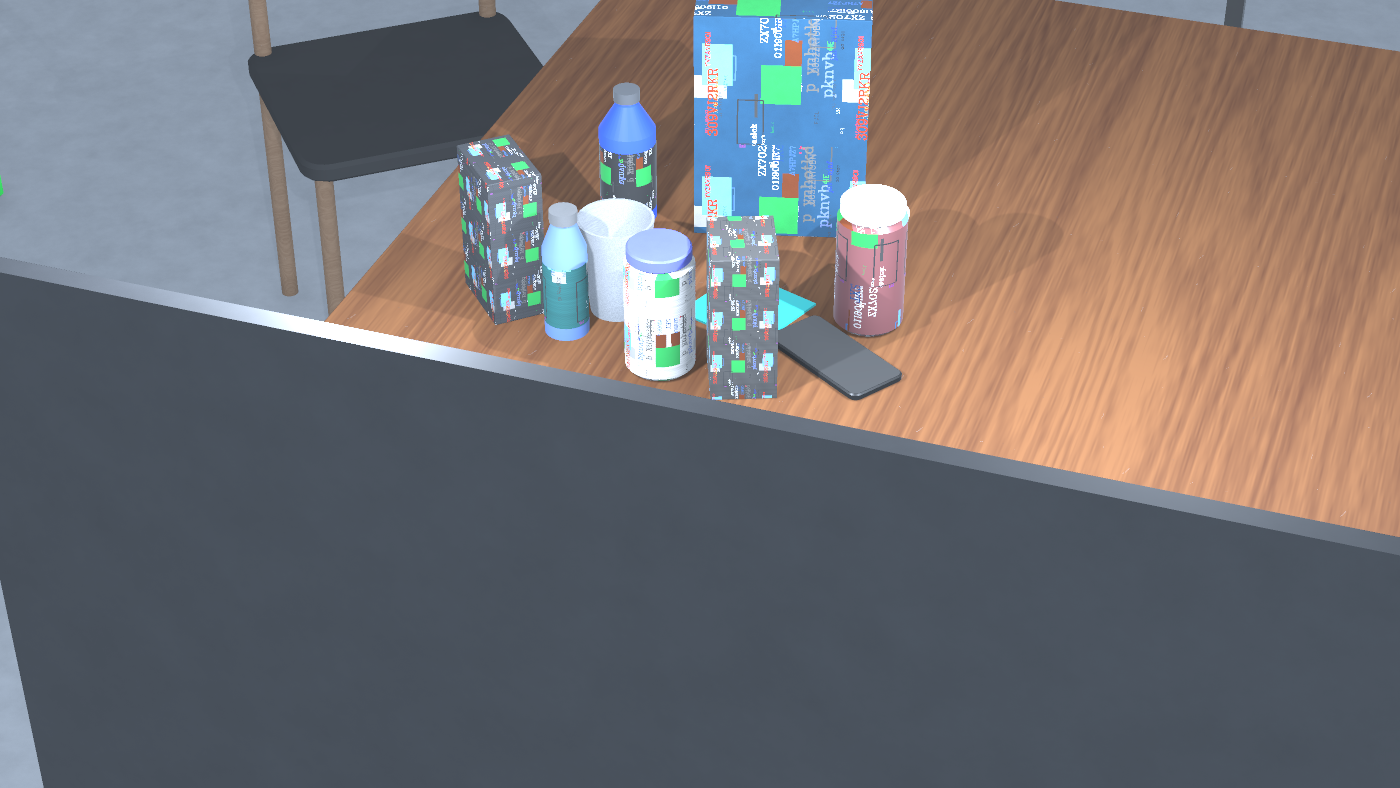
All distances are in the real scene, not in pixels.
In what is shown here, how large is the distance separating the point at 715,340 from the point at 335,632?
60.7 cm

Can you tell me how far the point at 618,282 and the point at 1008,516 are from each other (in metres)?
0.952

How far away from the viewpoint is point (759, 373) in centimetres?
253.5

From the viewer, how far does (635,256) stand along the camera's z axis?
2.503m

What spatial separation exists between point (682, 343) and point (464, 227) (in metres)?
0.299

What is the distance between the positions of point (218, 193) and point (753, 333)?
2.269 meters

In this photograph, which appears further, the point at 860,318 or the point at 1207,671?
the point at 860,318

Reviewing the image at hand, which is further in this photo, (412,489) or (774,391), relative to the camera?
(774,391)

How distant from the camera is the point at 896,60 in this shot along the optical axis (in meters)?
3.169

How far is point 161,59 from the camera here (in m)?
4.984

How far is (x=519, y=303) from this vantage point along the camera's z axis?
8.740 ft

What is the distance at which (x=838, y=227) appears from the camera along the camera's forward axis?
2.596m

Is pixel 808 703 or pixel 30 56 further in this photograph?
pixel 30 56

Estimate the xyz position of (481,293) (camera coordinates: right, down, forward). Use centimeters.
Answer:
(-23.7, -10.9, 268.6)

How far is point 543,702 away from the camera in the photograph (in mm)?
2021

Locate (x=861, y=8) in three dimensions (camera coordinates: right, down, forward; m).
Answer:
(0.175, -0.417, 2.681)

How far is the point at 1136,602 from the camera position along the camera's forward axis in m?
1.762

